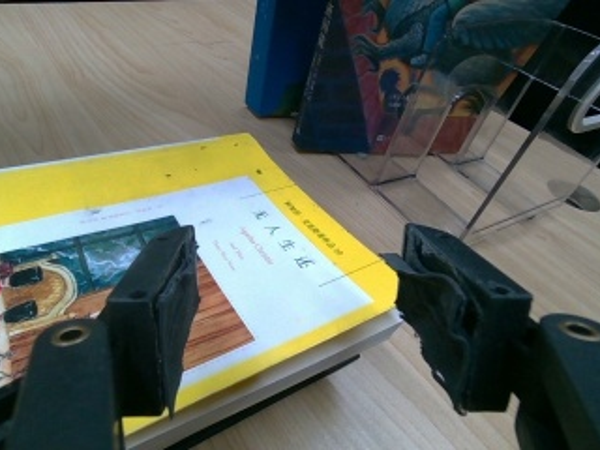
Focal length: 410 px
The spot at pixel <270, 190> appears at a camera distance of 211 millimeters.
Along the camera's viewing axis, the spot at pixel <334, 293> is 172 millimeters out.
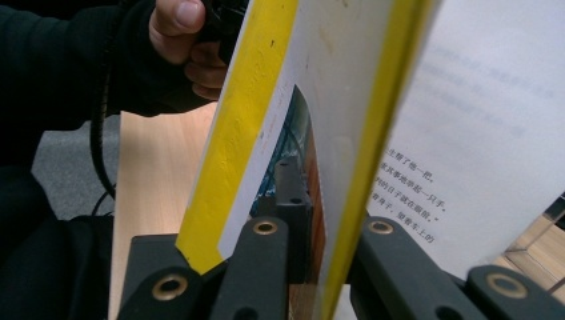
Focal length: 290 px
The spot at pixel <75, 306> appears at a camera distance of 214 millimeters.
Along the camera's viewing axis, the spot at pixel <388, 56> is 50 millimeters out.
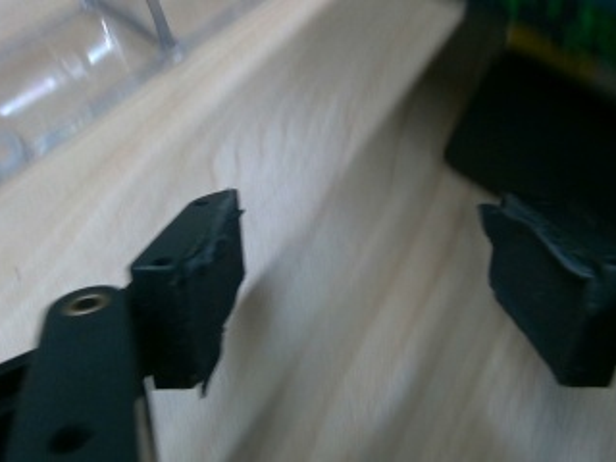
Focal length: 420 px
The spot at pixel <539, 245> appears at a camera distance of 74 millimeters.
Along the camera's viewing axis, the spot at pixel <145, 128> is 136 millimeters out.
